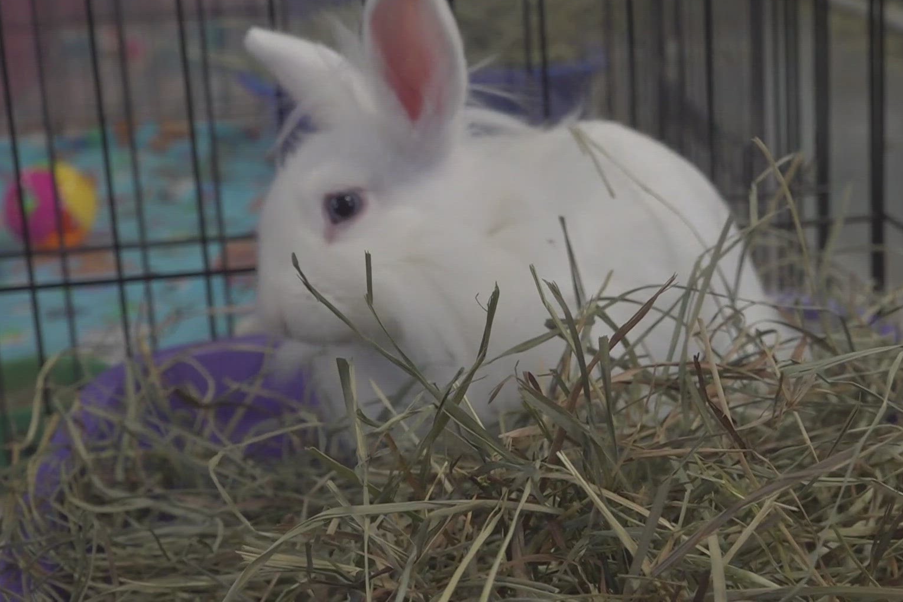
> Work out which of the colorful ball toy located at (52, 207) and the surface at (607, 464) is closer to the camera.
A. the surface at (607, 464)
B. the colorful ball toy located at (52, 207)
A.
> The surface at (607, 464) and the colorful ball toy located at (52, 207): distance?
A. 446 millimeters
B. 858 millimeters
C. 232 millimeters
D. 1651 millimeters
B.
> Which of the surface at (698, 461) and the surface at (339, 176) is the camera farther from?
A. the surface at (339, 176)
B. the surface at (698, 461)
A.
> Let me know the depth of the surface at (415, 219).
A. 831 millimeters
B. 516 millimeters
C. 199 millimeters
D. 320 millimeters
A.
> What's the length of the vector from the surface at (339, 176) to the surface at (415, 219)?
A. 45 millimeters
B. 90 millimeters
A.
